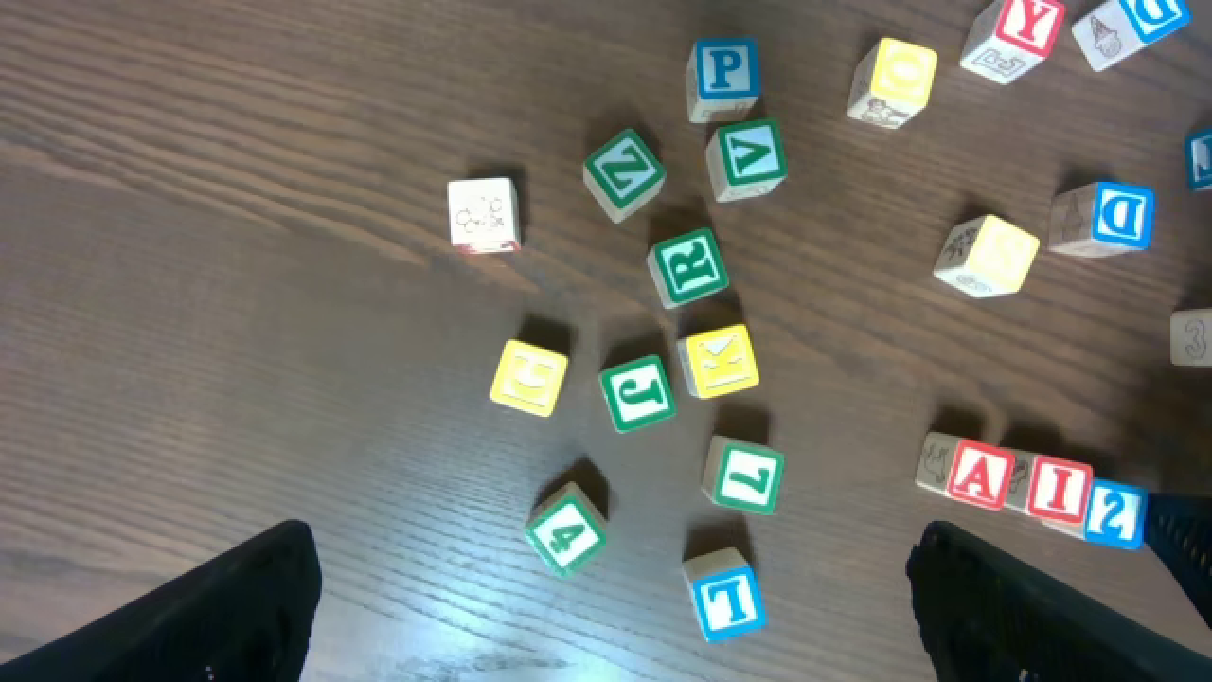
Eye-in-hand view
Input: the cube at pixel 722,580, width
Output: 1.3 in.
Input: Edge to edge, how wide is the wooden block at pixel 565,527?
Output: 1.3 in.
